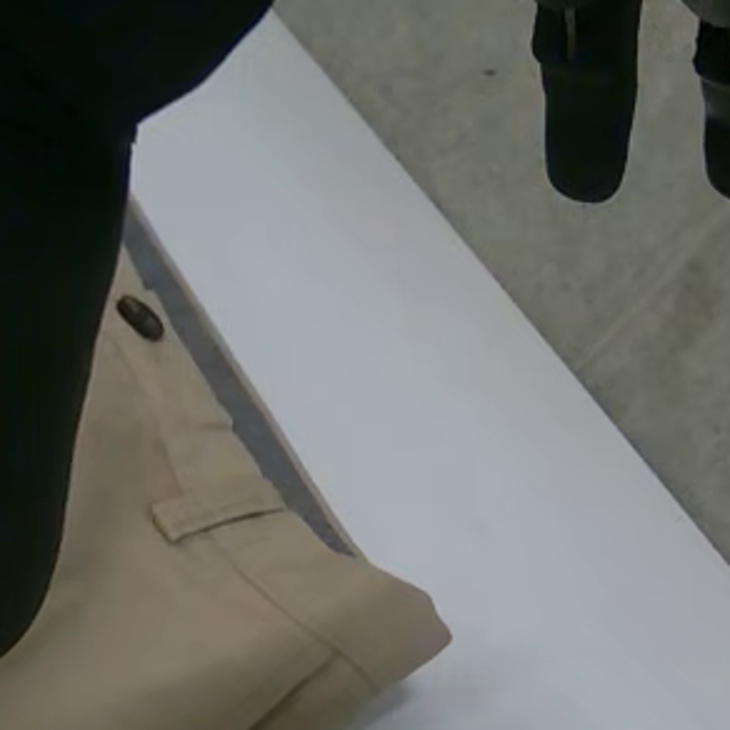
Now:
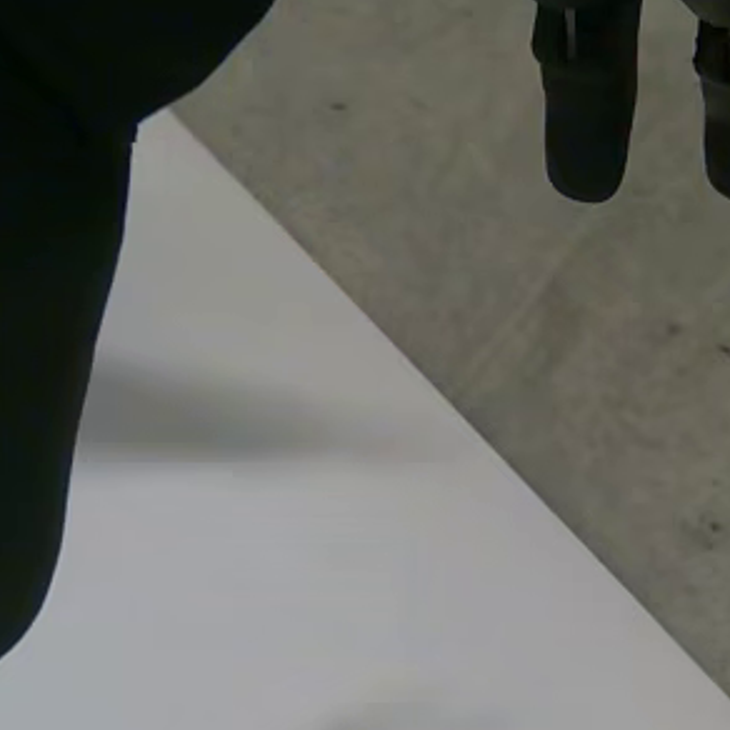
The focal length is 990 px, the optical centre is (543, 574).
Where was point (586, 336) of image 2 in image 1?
[721, 319]
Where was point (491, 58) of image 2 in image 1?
[648, 30]
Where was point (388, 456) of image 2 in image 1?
[518, 425]
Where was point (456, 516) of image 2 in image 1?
[580, 490]
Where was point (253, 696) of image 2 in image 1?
hidden
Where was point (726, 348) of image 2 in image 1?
out of view
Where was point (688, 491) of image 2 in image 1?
out of view
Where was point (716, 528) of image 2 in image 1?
out of view
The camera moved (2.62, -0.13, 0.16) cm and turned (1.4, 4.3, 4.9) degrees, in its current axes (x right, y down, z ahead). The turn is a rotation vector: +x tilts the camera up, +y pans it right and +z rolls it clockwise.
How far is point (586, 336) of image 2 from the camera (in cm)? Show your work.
Match in image 1: (721, 319)
Lens distortion: small
Without the rotation = (721, 319) rotated by (-1.4, -4.3, -4.9) degrees = (623, 336)
Parallax in x = 623 - 586 = 37 px
Pixels from centre = 623 - 543 = 80 px
Depth = (focal length * move right - pixels from centre * move ahead) / parallax = (990 * 2.62 - 80 * 0.16) / 37 = (2593.8 - 12.8) / 37 = 2581 / 37 = 69.8 cm
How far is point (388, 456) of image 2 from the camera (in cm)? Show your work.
Match in image 1: (518, 425)
Lens distortion: small
Without the rotation = (518, 425) rotated by (-1.4, -4.3, -4.9) degrees = (432, 455)
Parallax in x = 432 - 388 = 44 px
Pixels from centre = 432 - 543 = -111 px
Depth = (focal length * move right - pixels from centre * move ahead) / parallax = (990 * 2.62 - (-111) * 0.16) / 44 = (2593.8 - (-17.76)) / 44 = 2611.56 / 44 = 59.4 cm
